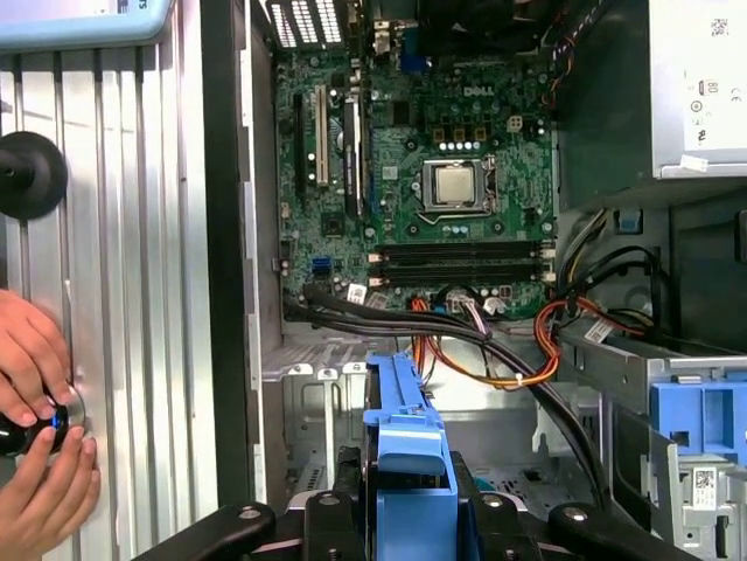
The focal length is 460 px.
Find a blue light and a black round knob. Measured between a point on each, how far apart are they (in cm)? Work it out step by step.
Blue light: pixel (55, 422), depth ≈ 41.6 cm
Black round knob: pixel (28, 174), depth ≈ 42.3 cm
Gap across the image ≈ 22.9 cm
Depth gap = 42.3 - 41.6 = 0.7 cm
Total distance = sqrt(gap across the image^2 + depth gap^2) = sqrt(22.9^2 + 0.7^2) = 22.9 cm
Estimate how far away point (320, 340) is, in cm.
42.3
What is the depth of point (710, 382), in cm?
25.8
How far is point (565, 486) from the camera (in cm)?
40.0
